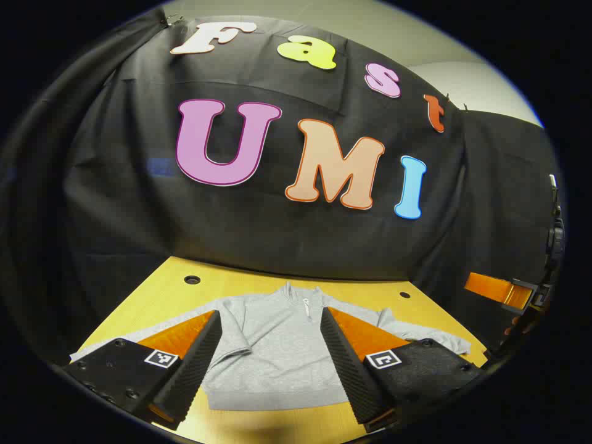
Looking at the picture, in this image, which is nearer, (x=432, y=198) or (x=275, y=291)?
(x=275, y=291)

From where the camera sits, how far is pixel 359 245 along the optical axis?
26.48 inches

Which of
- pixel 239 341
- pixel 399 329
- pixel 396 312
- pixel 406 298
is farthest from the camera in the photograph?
pixel 406 298

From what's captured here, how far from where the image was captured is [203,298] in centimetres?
44.0

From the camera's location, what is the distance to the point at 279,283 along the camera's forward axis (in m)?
0.61

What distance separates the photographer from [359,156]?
583mm

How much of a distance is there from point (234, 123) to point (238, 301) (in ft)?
1.86

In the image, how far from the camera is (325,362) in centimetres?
29.5

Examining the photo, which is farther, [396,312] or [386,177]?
[386,177]

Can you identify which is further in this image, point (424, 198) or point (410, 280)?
point (410, 280)

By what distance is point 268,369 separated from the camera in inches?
10.34

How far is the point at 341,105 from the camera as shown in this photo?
53.4 cm

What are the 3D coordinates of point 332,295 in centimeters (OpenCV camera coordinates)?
(12.5, 26.8, 59.7)

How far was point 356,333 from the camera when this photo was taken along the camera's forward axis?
0.10 m

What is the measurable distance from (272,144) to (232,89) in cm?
25.3

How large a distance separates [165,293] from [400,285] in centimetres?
86.8

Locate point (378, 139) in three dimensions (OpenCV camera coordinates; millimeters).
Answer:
(293, -319, 584)

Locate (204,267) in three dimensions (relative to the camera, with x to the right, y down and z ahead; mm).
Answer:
(-304, 176, 594)

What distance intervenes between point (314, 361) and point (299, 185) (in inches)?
20.32

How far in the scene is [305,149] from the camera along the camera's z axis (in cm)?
54.7

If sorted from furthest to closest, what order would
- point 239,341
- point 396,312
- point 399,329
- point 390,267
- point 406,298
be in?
1. point 390,267
2. point 406,298
3. point 396,312
4. point 399,329
5. point 239,341

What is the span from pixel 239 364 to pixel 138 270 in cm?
53.2

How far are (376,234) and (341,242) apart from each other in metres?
0.14
